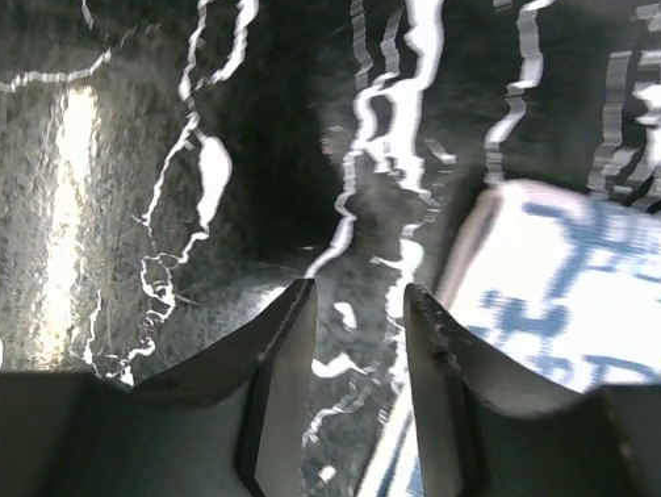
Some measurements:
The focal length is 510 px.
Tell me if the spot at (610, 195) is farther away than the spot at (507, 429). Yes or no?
yes
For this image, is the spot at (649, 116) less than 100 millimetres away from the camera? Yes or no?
no
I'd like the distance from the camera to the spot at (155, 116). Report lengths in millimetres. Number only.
144
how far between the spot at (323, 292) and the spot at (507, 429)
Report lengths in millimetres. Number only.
130
